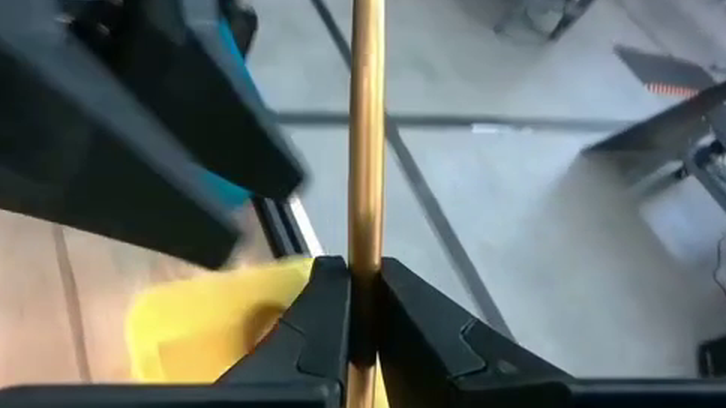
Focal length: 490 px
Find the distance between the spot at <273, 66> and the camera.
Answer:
6.1 ft
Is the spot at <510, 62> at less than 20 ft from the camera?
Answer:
yes
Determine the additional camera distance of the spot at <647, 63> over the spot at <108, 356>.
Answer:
11.6 ft
